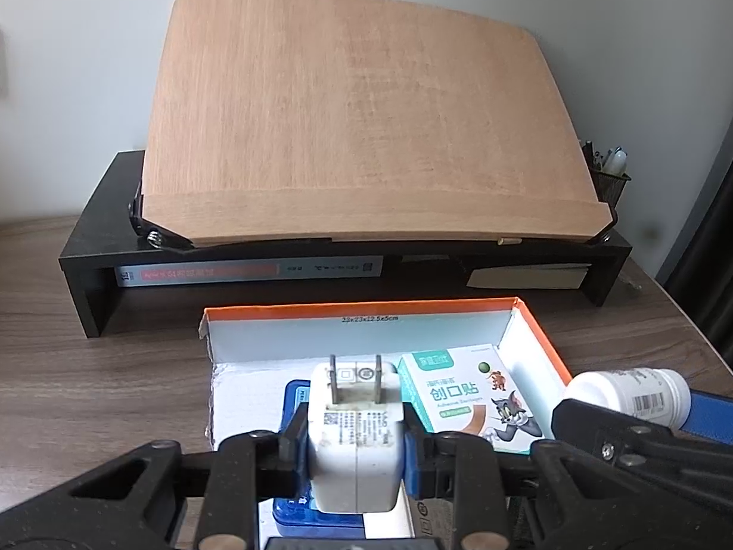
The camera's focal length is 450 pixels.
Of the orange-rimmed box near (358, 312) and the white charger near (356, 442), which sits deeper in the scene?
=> orange-rimmed box
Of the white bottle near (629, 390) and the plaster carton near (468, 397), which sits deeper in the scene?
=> plaster carton
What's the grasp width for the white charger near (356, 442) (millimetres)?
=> 25
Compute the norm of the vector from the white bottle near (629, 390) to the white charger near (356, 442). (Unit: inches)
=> 3.8
